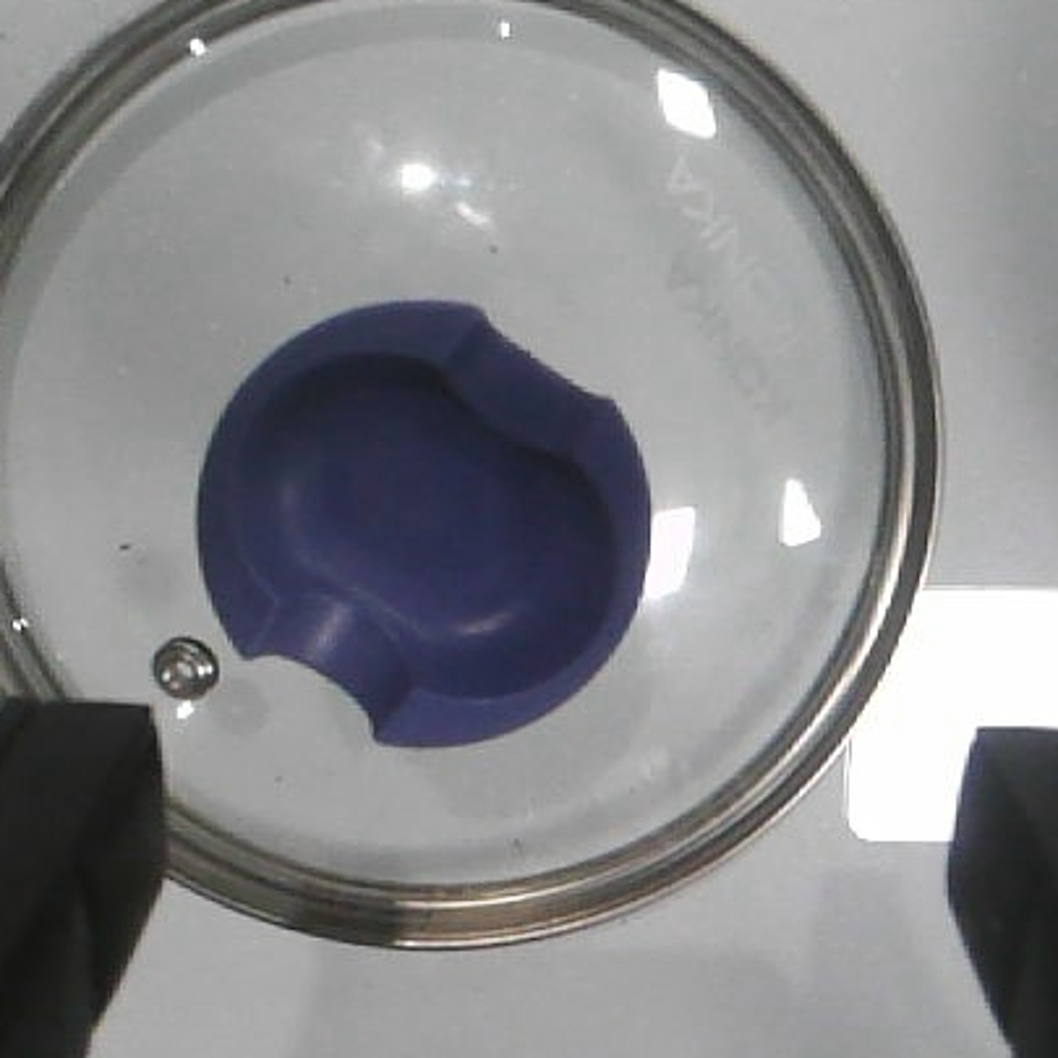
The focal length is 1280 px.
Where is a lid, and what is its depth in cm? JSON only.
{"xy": [429, 403], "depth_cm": 17.9}
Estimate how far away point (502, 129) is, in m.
0.224
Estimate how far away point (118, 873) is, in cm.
9.8
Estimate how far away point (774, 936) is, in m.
0.252
